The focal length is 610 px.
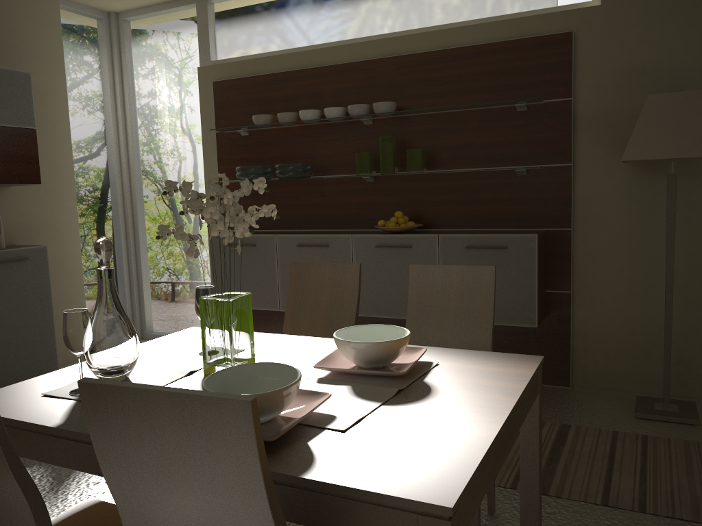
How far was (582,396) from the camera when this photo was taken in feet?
12.5

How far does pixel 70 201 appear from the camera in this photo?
5001 mm

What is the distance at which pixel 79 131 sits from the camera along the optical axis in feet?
17.1

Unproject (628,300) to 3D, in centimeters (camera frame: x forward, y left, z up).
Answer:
(380, -173, -23)

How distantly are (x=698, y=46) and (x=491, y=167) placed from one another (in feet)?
4.39

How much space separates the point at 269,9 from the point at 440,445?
14.2ft

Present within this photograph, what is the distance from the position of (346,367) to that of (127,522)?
80 centimetres

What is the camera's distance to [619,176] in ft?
12.3

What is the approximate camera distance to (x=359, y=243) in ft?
13.6

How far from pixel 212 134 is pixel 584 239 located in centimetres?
302

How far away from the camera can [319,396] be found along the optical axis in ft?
4.97

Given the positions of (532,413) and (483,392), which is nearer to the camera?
(483,392)

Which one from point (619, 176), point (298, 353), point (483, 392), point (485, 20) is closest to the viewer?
point (483, 392)

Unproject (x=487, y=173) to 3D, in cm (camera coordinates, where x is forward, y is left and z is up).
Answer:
(405, -91, 60)

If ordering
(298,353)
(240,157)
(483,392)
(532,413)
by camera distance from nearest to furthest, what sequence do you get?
1. (483,392)
2. (532,413)
3. (298,353)
4. (240,157)

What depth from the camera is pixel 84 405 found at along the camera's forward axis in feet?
3.51

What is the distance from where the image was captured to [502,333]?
4.13 metres

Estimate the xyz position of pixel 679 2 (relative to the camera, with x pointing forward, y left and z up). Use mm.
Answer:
(3491, -1888, 1498)

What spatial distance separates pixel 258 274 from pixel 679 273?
2.81 m

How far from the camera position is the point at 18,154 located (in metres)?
4.21

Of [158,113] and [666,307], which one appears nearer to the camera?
[666,307]

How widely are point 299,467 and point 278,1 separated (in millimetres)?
4342

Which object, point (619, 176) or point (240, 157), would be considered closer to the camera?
point (619, 176)
